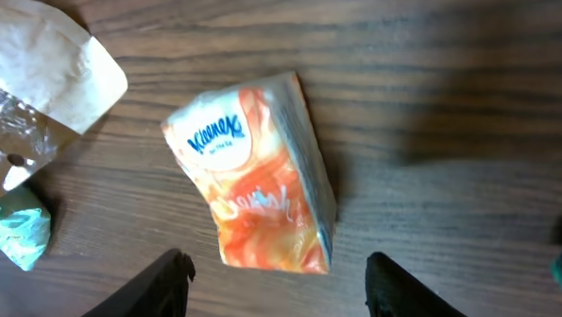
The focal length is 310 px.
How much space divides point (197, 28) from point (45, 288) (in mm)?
353

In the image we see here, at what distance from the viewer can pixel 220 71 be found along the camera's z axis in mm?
127

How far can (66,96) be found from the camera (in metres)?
0.148

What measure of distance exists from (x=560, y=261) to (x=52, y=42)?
0.214 meters

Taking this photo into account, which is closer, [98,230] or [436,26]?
[436,26]

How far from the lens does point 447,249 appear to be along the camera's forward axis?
12.1 cm

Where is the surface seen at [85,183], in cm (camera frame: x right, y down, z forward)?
(-13.2, 1.7, 20.7)

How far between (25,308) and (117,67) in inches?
16.41

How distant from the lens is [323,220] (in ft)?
0.355

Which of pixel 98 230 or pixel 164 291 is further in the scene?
pixel 98 230

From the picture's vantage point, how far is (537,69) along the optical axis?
0.279 ft

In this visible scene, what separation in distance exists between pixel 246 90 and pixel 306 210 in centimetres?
4.4

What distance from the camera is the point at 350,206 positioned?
0.130 meters

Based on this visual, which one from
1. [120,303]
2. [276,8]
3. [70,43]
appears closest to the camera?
[120,303]

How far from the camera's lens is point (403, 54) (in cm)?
9.7

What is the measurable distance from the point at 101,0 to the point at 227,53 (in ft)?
0.218

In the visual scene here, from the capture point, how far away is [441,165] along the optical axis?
4.24 inches

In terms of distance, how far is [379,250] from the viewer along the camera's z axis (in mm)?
134

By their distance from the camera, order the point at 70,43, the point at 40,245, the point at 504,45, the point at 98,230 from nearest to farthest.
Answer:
1. the point at 504,45
2. the point at 70,43
3. the point at 98,230
4. the point at 40,245

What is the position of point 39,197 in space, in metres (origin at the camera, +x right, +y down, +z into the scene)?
(-0.191, 0.031, 0.243)

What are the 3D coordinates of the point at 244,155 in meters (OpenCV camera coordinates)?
(-0.012, -0.001, 0.102)

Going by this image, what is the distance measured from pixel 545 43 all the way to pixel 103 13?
167mm

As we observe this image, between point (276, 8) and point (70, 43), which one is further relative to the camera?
point (70, 43)
